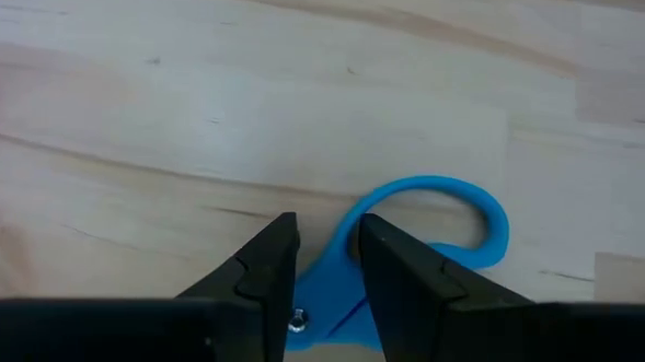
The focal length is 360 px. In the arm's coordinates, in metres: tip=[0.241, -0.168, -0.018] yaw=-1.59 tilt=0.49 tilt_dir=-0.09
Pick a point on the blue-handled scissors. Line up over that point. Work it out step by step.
Blue-handled scissors: at (330, 300)
Going straight down, the gripper lands at: (329, 226)
Offset right in the image ≈ -0.002 m
Offset up in the image ≈ -0.020 m
Image right, in the arm's axes = (cos(yaw), sin(yaw)) = (cos(-1.59), sin(-1.59)) = (-0.019, -1.000)
Image up, in the arm's axes = (-sin(yaw), cos(yaw)) = (1.000, -0.019)
Move = offset right * image right + offset up * image up = -0.002 * (-0.019, -1.000) + (-0.020) * (1.000, -0.019) = (-0.020, 0.002) m
New position = tip + move = (0.241, -0.168) + (-0.020, 0.002) = (0.221, -0.166) m
Distance to move = sqrt((-0.020)^2 + 0.002^2) = 0.02010 m
Lined up already (within 0.02 m)? 0.02010 >= 0.02, so no
